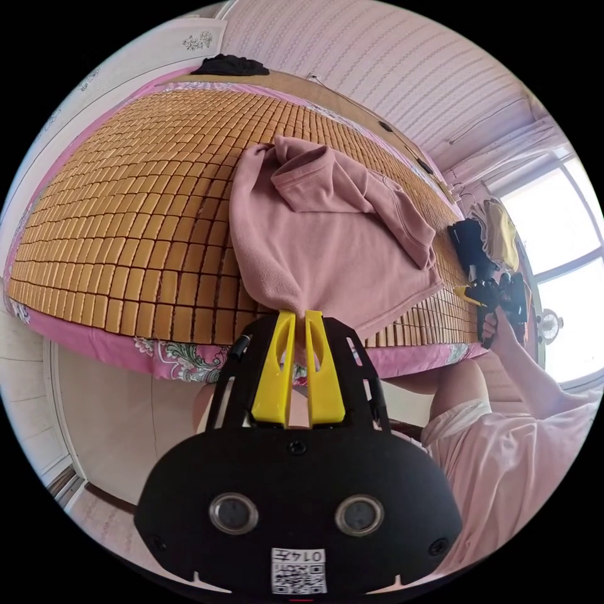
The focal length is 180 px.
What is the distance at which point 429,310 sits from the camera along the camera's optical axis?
0.401 m

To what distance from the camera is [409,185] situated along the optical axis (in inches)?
23.04

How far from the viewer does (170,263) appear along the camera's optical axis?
0.185 meters

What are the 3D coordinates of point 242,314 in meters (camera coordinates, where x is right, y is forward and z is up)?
(-0.076, 0.212, -0.008)

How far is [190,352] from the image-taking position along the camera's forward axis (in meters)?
0.186

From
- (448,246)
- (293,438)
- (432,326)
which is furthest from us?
(448,246)

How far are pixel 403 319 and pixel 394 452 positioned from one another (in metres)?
0.350

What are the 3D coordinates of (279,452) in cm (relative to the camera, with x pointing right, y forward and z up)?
(-0.8, 4.4, -4.5)

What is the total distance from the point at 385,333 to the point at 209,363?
0.297 m

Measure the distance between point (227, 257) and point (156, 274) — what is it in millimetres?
97

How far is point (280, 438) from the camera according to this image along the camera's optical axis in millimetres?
48

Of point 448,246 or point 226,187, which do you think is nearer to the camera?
point 226,187

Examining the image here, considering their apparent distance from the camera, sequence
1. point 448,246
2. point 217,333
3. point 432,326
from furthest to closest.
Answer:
point 448,246 → point 432,326 → point 217,333

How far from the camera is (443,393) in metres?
0.514

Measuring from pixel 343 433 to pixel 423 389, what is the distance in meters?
0.881

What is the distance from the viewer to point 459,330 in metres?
0.494

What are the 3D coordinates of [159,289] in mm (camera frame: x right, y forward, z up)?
(-178, 175, 24)

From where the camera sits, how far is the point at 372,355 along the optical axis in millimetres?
296

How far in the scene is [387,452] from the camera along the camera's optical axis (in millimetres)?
43

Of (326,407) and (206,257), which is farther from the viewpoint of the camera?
(206,257)

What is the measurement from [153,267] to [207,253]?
7.6 centimetres

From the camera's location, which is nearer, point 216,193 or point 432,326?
point 216,193

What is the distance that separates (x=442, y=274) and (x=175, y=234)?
71.9cm
